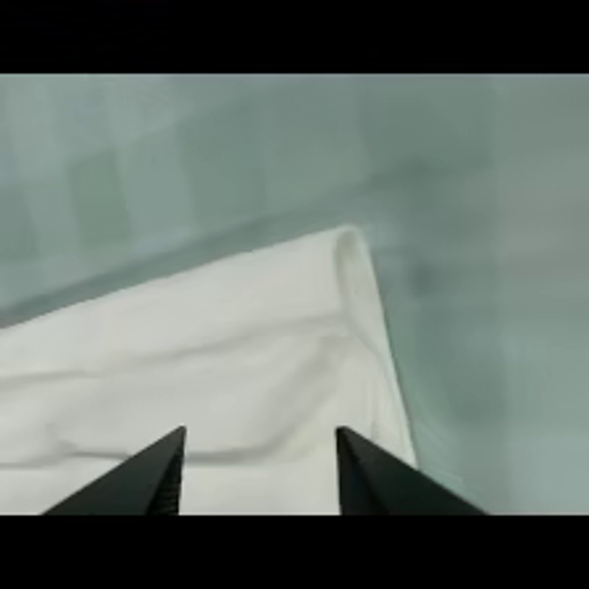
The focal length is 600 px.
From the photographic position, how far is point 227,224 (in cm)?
23.9

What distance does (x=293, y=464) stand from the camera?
0.824 ft

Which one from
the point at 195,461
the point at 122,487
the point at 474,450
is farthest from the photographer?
the point at 195,461

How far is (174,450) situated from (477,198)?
0.377ft

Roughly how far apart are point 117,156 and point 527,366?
0.189 metres

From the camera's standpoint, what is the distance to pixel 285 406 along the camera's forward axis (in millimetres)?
242

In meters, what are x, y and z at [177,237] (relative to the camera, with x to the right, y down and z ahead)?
(-0.033, -0.038, 0.258)

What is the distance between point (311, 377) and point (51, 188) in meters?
0.169

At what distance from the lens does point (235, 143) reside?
22.6 cm

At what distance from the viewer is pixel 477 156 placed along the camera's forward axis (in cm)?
17.4

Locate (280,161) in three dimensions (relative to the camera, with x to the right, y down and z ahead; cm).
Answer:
(0.9, -5.9, 21.6)

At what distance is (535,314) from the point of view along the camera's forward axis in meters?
0.175

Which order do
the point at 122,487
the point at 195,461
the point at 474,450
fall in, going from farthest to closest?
the point at 195,461
the point at 474,450
the point at 122,487

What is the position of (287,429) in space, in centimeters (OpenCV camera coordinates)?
(1.3, 4.2, 24.6)

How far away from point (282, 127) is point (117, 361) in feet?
0.501

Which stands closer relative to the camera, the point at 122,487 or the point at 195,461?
the point at 122,487

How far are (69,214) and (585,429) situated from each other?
0.241 m

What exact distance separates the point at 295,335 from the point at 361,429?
43mm

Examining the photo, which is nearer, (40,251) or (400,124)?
(400,124)

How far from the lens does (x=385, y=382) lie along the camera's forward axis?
0.213 metres

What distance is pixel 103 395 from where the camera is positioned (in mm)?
323

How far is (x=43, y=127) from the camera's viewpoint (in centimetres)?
29.5

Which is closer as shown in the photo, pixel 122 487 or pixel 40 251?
pixel 122 487
